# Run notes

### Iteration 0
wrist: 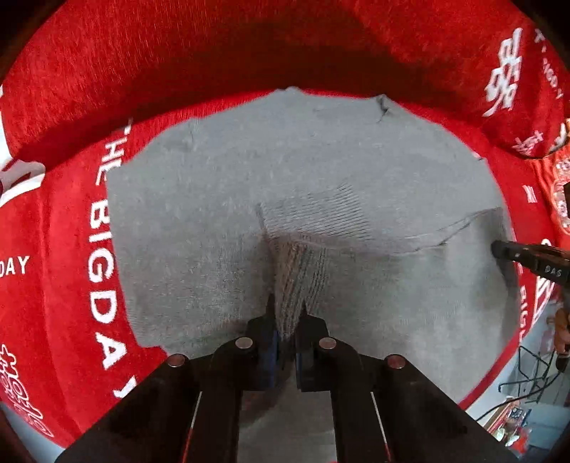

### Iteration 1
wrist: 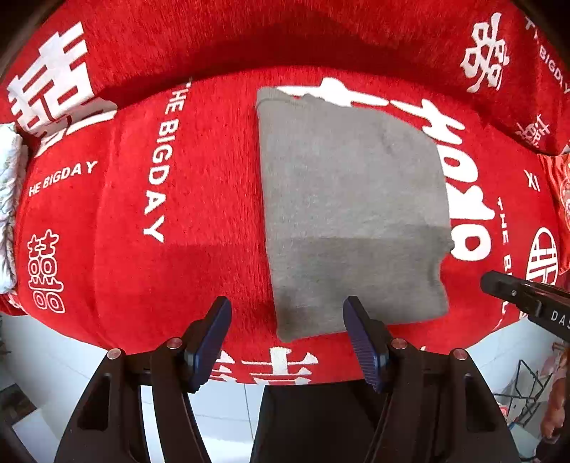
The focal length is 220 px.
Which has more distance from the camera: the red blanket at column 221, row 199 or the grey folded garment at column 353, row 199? The red blanket
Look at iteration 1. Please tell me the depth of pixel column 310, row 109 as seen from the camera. Approx. 9.4 inches
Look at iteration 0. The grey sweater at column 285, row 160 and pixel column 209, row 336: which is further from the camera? The grey sweater at column 285, row 160
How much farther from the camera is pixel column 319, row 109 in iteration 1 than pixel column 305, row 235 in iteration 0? 3.0 inches
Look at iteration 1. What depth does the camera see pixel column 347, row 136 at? Approx. 9.0 inches
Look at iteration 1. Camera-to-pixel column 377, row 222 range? Approx. 8.4 inches
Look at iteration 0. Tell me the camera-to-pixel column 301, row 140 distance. Approx. 7.8 inches
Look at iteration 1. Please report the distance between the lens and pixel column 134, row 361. Approx. 2.5 inches
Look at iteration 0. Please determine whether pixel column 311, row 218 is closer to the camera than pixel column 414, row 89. Yes
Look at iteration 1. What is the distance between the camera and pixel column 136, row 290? Approx. 9.4 inches
